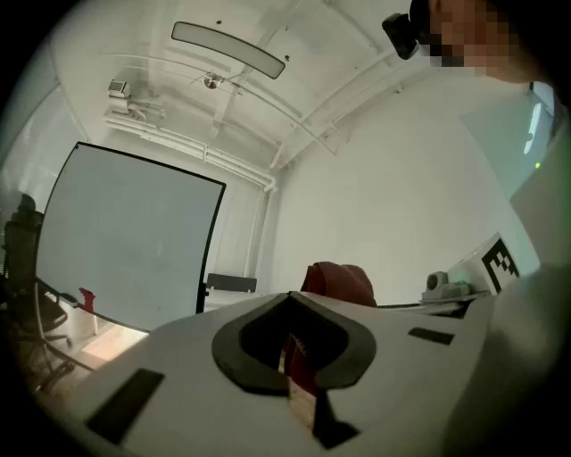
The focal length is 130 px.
pixel 343,193 depth estimate (m) = 1.61
depth reading for pixel 251,213 (m) = 2.48
far object pixel 367,247 vs pixel 226,232 = pixel 226,232
lens-to-pixel 284,238 distance (m) = 2.35
pixel 361,129 camera depth (m) = 1.55
viewer distance to pixel 311,216 (m) = 1.95
